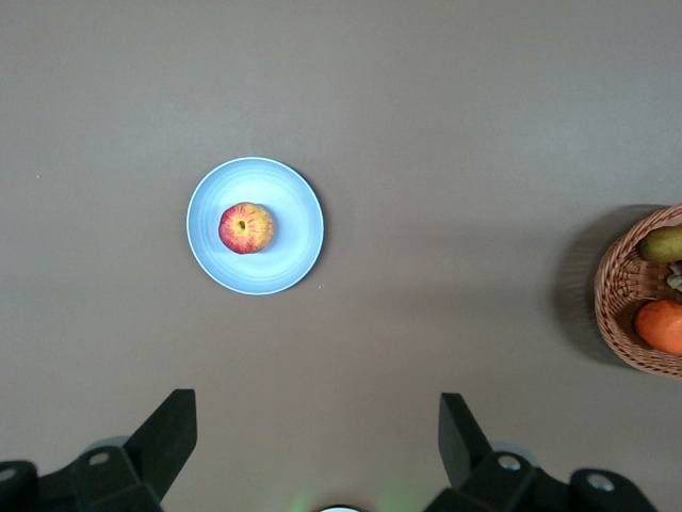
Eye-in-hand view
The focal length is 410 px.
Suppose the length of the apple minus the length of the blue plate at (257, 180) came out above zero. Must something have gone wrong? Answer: Yes
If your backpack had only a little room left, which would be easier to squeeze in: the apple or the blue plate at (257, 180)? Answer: The apple
